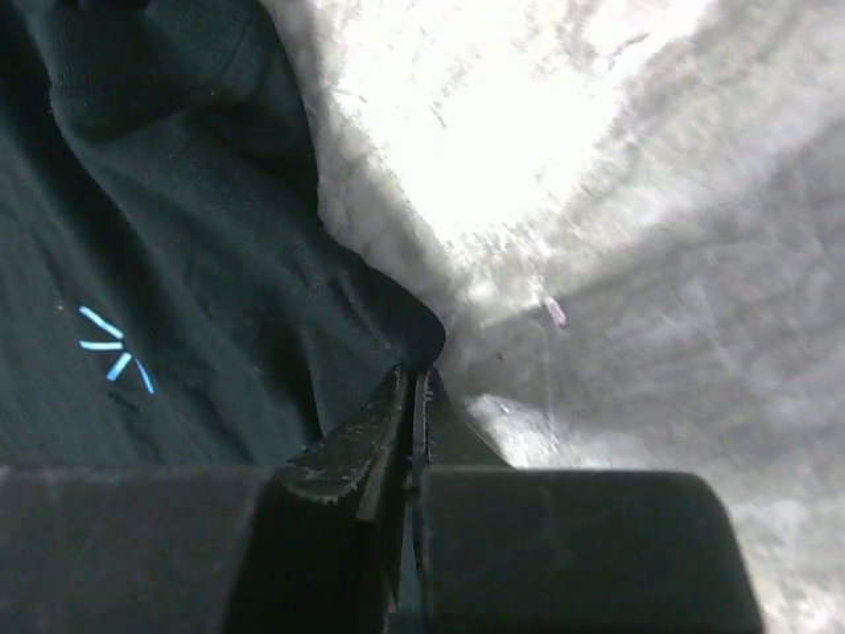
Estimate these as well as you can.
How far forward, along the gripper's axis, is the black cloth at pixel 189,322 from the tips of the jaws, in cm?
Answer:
4.0cm
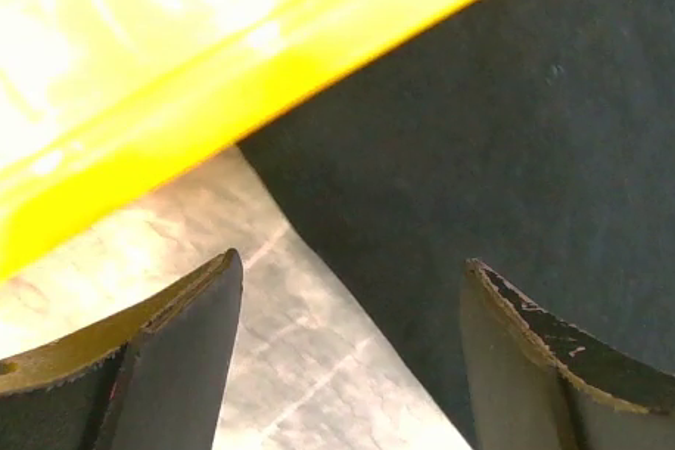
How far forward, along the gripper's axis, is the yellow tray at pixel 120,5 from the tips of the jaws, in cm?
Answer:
4.6cm
